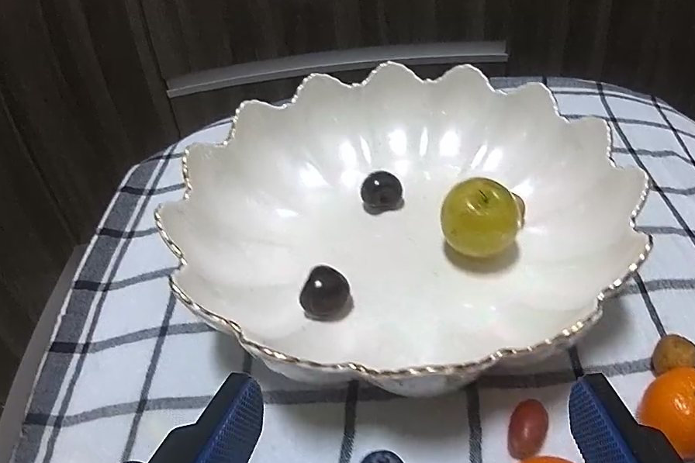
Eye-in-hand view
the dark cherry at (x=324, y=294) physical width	2.8 cm.
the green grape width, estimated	4.7 cm.
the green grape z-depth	26.9 cm.
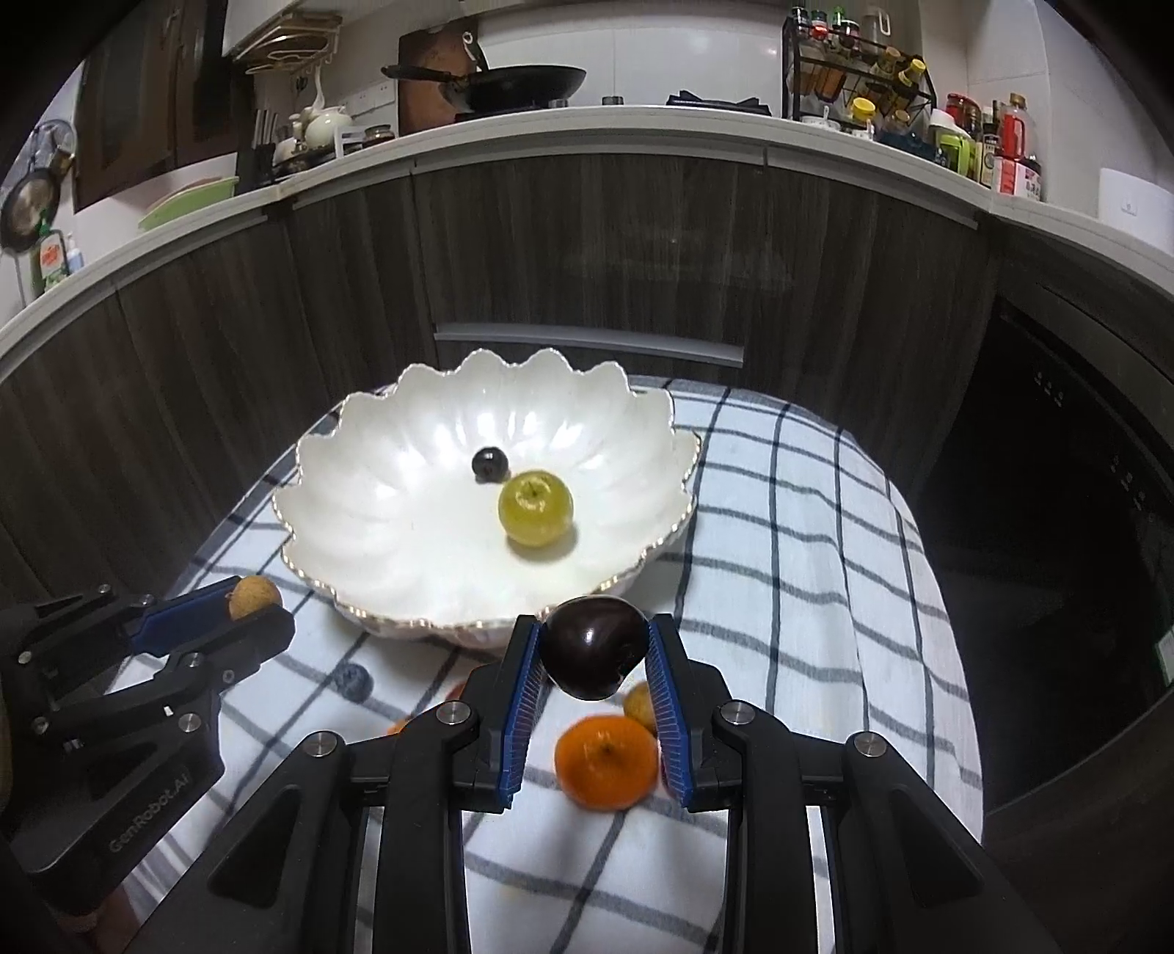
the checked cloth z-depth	27.2 cm.
